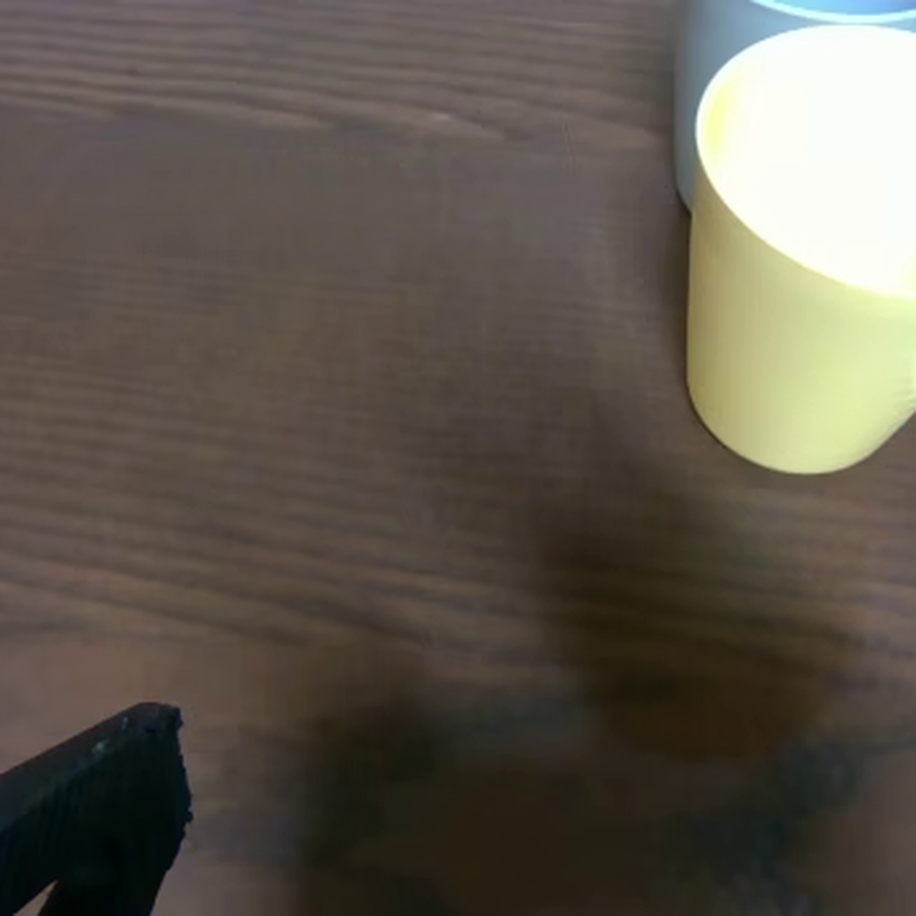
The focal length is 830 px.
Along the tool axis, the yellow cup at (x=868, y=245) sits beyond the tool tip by 15 cm.
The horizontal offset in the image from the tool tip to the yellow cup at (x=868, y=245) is 8 cm right.
